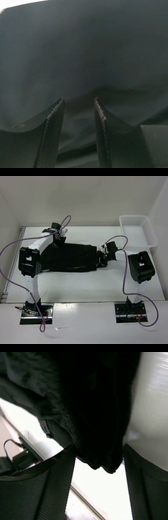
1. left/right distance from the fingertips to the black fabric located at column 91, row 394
0.5 centimetres left
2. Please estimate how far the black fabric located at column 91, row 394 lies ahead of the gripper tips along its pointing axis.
0.9 centimetres
